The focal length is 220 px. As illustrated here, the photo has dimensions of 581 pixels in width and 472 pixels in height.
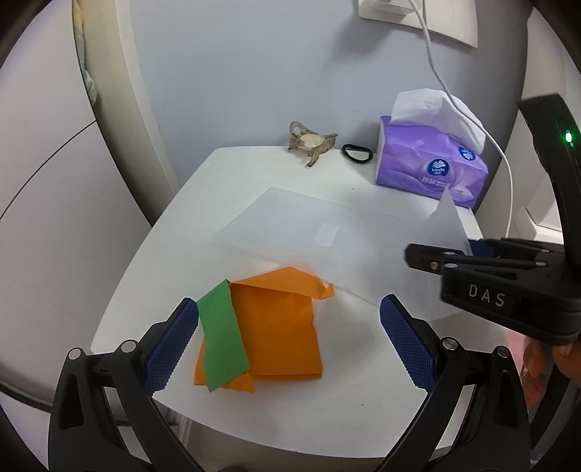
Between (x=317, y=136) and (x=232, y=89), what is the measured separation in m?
0.143

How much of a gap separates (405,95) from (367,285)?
20.6 cm

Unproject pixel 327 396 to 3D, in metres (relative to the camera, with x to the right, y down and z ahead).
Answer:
(0.024, 0.099, 0.111)

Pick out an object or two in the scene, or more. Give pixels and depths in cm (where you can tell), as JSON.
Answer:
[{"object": "translucent plastic bag", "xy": [327, 232], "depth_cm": 19.7}, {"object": "black hair tie", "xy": [358, 153]}, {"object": "green paper strip", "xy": [222, 338], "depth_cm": 12.4}, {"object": "purple tissue pack", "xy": [429, 167], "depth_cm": 19.2}, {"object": "folded orange paper", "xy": [280, 327], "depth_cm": 13.1}, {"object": "white tabletop", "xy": [153, 291], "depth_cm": 16.7}]

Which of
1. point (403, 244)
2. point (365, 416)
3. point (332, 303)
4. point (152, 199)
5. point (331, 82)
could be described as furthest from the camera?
point (152, 199)

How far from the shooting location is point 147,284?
6.78 inches

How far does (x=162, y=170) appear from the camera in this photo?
35.7 cm

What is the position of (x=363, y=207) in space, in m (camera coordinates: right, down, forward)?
(0.075, -0.029, 0.216)

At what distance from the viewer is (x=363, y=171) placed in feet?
0.842

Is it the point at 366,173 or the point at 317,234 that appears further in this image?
the point at 366,173

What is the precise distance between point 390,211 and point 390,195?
0.083 ft

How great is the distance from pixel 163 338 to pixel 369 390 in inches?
4.77

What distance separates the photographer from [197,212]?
0.754 feet

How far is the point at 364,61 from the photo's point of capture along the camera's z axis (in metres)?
0.206

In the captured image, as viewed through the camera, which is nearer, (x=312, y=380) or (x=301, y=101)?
(x=312, y=380)

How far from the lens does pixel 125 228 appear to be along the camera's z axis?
32.3 centimetres

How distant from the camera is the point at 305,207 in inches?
8.71

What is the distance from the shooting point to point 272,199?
0.234m
